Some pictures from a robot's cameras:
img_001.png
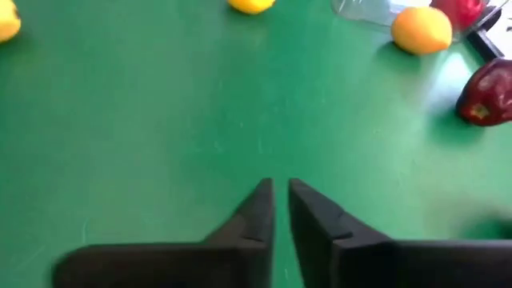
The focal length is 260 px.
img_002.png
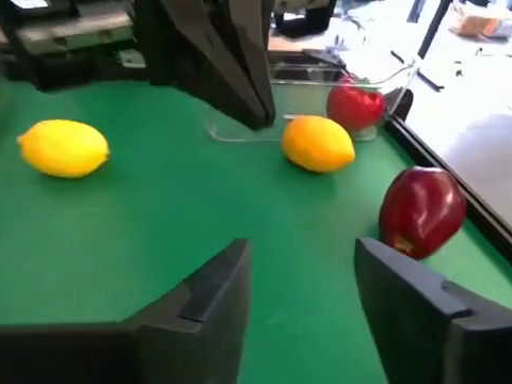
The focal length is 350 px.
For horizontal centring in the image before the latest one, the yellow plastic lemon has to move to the left.
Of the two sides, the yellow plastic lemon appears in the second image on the left.
